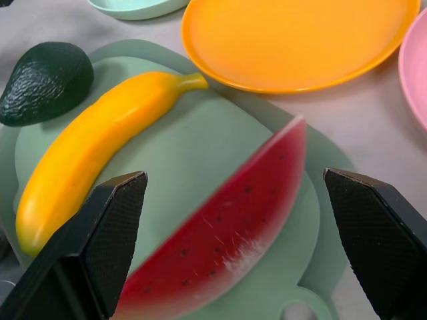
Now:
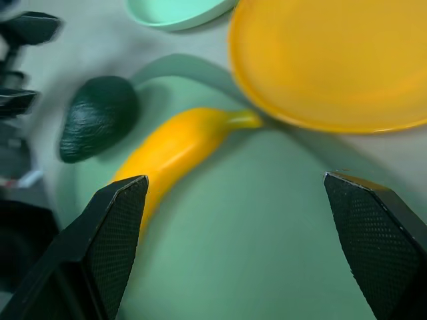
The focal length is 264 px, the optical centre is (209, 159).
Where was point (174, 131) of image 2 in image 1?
[130, 89]
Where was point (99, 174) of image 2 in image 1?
[43, 140]
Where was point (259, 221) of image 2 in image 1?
[206, 164]
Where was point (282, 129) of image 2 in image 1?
[225, 95]
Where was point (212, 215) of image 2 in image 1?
[163, 164]
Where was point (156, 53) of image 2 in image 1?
[111, 37]
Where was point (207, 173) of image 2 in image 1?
[158, 131]
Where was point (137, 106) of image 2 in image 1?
[90, 76]
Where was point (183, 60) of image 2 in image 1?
[138, 44]
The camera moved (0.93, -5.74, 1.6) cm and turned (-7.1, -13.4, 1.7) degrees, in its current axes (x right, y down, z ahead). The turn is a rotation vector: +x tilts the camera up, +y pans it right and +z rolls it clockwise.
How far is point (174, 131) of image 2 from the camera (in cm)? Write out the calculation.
Match in image 1: (130, 89)
Lens distortion: small
Corrected for the turn = (130, 89) rotated by (7.1, 13.4, -1.7) degrees = (190, 58)
Parallax in y = 58 − 131 = -73 px
Pixels from centre = 58 − 159 = -101 px
Depth = (focal length × move down − pixels from centre × move ahead) / parallax = (264 × (-5.74) − (-101) × 1.6) / (-73) = (-1515.36 − (-161.6)) / (-73) = -1353.76 / (-73) = 18.5 cm
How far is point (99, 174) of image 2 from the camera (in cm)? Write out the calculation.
Match in image 1: (43, 140)
Lens distortion: small
Corrected for the turn = (43, 140) rotated by (7.1, 13.4, -1.7) degrees = (117, 114)
Parallax in y = 114 − 174 = -60 px
Pixels from centre = 114 − 159 = -45 px
Depth = (focal length × move down − pixels from centre × move ahead) / parallax = (264 × (-5.74) − (-45) × 1.6) / (-60) = (-1515.36 − (-72)) / (-60) = -1443.36 / (-60) = 24.1 cm
